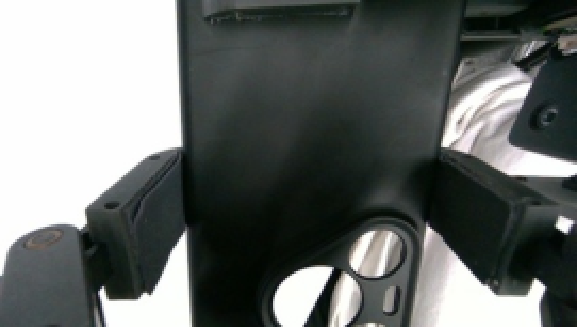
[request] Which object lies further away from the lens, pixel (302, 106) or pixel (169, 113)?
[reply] That's pixel (169, 113).
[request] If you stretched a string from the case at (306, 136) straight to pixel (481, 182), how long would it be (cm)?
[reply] Approximately 4.4 centimetres.
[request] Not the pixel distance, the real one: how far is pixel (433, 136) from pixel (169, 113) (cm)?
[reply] The distance is about 12.8 centimetres.
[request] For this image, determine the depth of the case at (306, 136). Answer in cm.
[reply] Roughly 8.0 centimetres from the viewpoint.
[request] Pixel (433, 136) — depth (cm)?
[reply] About 8.3 centimetres.
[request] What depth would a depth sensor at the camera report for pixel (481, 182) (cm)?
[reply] 7.1 centimetres.
